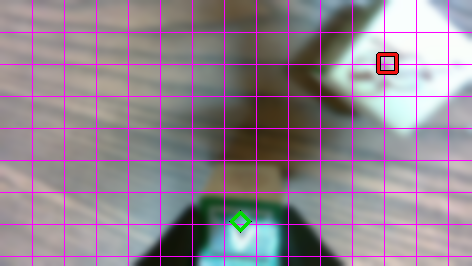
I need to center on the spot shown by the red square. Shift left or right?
I'd say right.

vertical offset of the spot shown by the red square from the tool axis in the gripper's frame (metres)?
Go 0.061 m up.

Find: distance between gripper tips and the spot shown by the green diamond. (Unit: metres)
The gap is 0.014 m.

